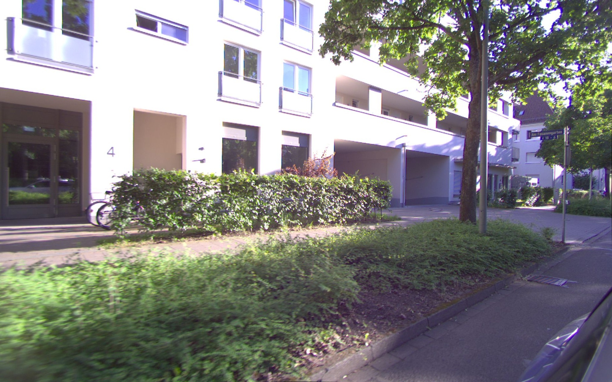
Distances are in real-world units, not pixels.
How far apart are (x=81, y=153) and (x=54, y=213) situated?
7.11 ft

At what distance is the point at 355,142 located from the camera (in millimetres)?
18205

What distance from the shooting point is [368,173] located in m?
21.9

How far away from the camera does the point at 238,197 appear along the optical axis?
808 centimetres

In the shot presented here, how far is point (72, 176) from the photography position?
36.5ft

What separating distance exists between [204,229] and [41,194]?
7.08 meters

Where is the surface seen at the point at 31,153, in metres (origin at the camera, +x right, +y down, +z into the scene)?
(-8.91, -1.06, 10.44)

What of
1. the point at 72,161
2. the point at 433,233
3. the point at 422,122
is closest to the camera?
the point at 433,233

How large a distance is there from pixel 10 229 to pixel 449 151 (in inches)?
961

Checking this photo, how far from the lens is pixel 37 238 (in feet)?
23.2

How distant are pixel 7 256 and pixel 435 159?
25130 mm

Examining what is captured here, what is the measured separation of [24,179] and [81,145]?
194 cm

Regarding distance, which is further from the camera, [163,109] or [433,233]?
[163,109]

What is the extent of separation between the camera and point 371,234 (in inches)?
251

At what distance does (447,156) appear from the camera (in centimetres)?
2409

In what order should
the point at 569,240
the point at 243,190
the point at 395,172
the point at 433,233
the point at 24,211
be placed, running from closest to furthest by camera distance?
1. the point at 433,233
2. the point at 243,190
3. the point at 569,240
4. the point at 24,211
5. the point at 395,172

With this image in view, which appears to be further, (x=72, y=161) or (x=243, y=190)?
(x=72, y=161)

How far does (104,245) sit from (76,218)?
570 centimetres

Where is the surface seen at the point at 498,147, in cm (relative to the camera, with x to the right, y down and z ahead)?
(1848, -360, 2977)

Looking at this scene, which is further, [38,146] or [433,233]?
[38,146]

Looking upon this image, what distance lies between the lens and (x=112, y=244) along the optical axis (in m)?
6.39

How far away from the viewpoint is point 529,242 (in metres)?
6.64

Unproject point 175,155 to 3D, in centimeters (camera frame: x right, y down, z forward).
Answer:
(-529, -129, 1326)
